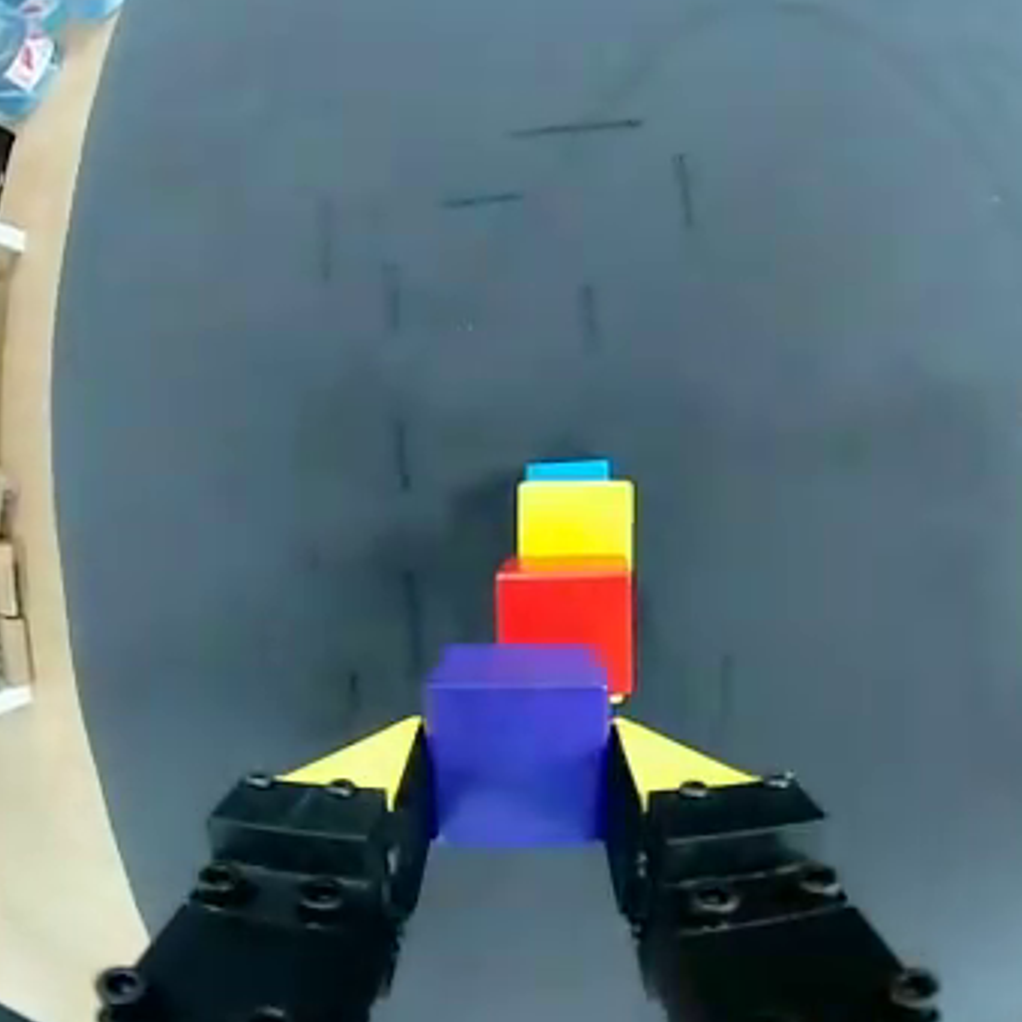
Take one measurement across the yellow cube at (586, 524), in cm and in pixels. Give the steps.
True size ≈ 3.1 cm
Edges: (518, 524), (632, 524)
Apparent size = 632 - 518 = 114 px
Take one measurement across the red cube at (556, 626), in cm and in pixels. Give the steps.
True size ≈ 3.1 cm
Edges: (497, 626), (632, 626)
Apparent size = 632 - 497 = 135 px
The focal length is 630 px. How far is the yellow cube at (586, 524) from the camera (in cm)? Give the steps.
Distance = focal length · true size / apparent size = 630 · 3.1 / 114 = 17.1 cm
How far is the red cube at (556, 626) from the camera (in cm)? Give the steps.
Distance = focal length · true size / apparent size = 630 · 3.1 / 135 = 14.5 cm
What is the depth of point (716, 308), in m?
0.25
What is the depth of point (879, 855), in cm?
24.0
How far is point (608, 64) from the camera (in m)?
0.25
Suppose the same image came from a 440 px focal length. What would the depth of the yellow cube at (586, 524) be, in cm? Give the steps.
Distance = focal length · true size / apparent size = 440 · 3.1 / 114 = 12.0 cm
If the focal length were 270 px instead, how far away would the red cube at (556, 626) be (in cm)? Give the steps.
Distance = focal length · true size / apparent size = 270 · 3.1 / 135 = 6.2 cm
